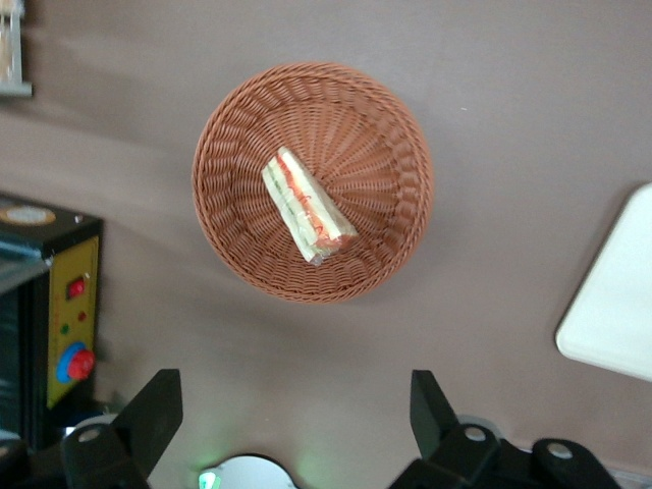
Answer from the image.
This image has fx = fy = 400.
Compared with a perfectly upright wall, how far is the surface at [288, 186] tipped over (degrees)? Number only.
45
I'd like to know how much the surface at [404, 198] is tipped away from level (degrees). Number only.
60
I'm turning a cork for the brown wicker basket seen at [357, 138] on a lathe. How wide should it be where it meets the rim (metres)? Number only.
0.274
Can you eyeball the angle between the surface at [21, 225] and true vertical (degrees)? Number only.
1
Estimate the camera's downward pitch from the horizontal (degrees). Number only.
72
